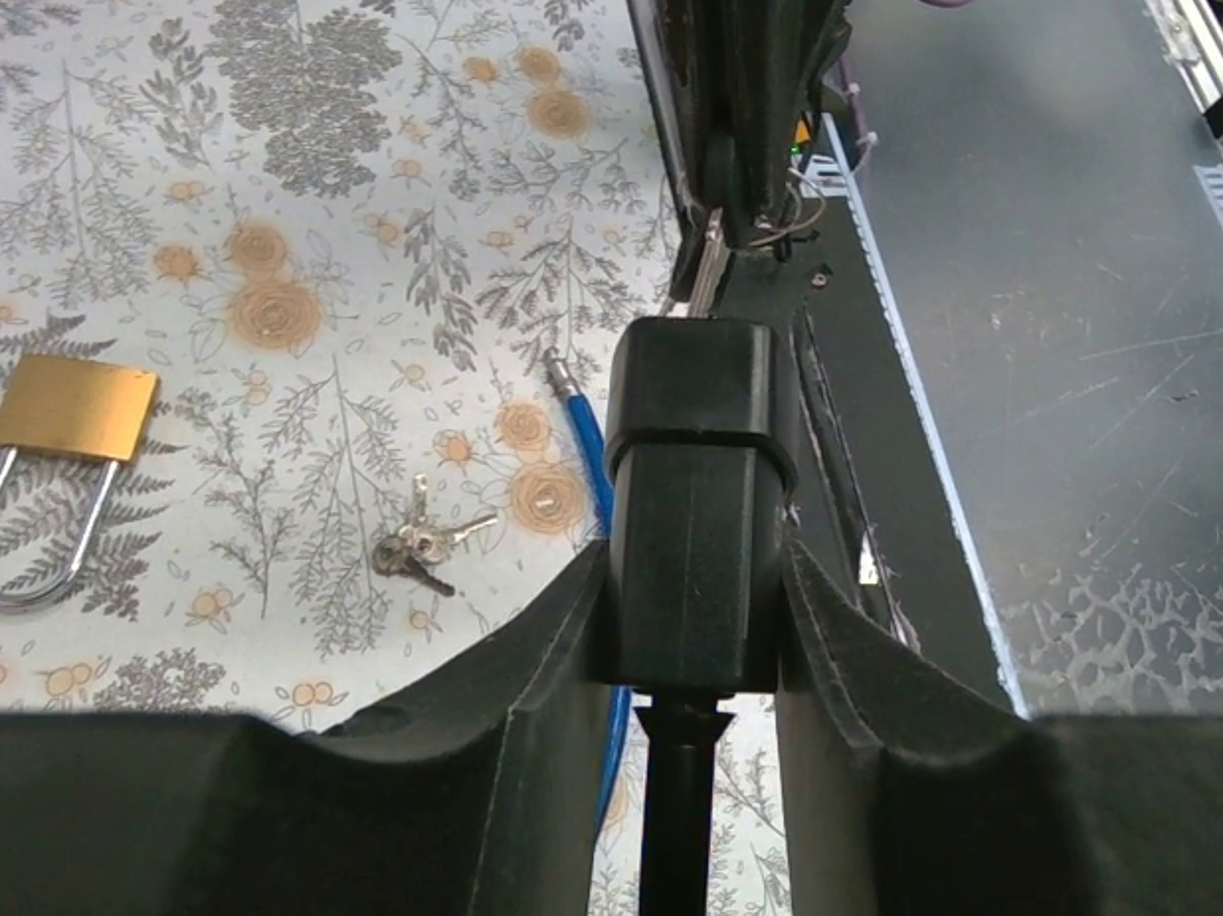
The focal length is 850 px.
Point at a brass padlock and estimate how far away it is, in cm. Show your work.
Location: (78, 402)
Edges: (12, 610), (88, 360)
Apparent size = sqrt((88 - 12)^2 + (610 - 360)^2) = 261 px
True size ≈ 11.5 cm
Depth = focal length * true size / apparent size = 850 * 11.5 / 261 = 37.5 cm
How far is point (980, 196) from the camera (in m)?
0.62
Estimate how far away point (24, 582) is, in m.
0.37
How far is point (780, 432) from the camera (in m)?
0.11
